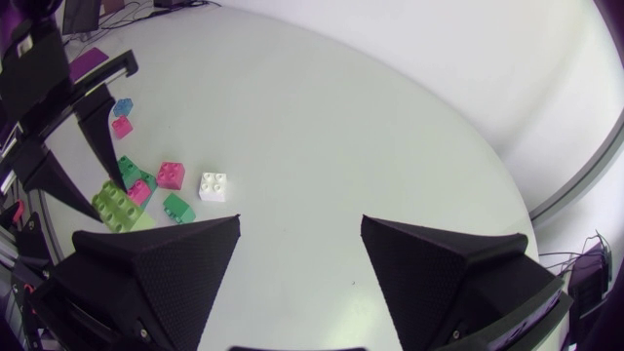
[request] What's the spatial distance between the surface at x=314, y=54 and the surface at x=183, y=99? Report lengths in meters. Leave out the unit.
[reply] 0.37
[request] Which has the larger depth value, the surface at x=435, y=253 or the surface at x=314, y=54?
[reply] surface at x=314, y=54
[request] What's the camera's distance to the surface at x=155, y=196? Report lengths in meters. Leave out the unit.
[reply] 0.25
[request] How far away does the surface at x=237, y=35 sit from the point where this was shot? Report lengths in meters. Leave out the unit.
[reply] 0.57
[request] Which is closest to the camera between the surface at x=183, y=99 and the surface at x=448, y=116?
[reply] surface at x=183, y=99
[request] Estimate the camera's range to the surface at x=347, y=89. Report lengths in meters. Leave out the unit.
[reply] 0.48
